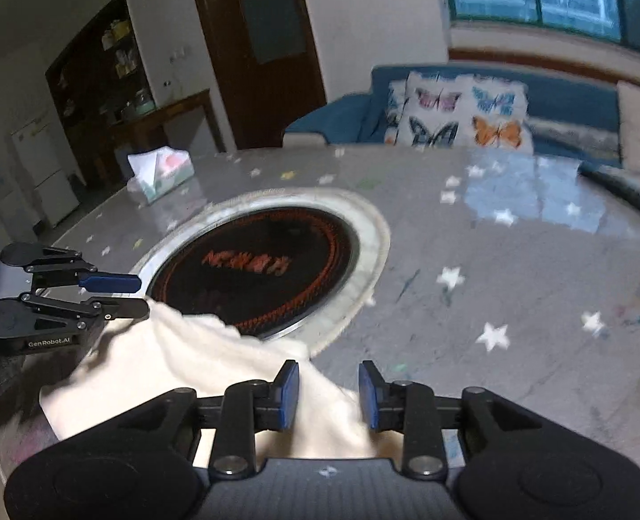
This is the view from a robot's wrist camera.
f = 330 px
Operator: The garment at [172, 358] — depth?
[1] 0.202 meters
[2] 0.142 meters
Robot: [1]
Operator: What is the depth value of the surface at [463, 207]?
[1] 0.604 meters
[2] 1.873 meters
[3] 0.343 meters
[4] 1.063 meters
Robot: [3]
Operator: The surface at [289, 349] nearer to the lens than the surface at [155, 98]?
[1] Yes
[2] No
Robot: [1]
